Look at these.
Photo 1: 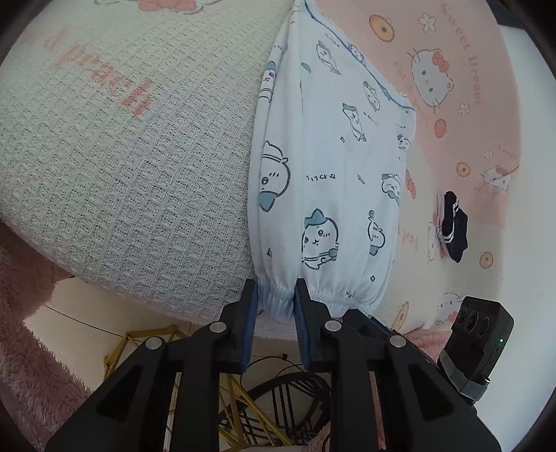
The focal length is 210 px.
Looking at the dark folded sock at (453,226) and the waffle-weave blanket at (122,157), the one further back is the dark folded sock.
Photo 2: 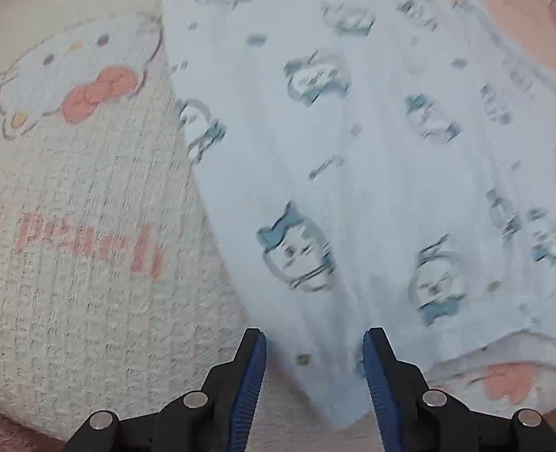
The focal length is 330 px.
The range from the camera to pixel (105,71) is 146 mm.
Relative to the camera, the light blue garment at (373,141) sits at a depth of 150 mm.
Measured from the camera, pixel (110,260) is 117 mm away.
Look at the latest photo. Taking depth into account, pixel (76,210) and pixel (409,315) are 150 mm apart.
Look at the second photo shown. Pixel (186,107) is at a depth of 143 mm.
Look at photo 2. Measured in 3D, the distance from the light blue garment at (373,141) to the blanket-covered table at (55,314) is 163 mm.
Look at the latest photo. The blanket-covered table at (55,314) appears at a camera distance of 106 mm.
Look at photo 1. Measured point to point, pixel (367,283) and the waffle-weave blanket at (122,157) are 189 mm apart.
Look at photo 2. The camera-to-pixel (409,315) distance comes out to 127 mm.
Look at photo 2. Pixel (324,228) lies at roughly 131 mm from the camera.
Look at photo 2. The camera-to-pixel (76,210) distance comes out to 121 mm.
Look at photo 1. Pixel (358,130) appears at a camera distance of 171 mm.
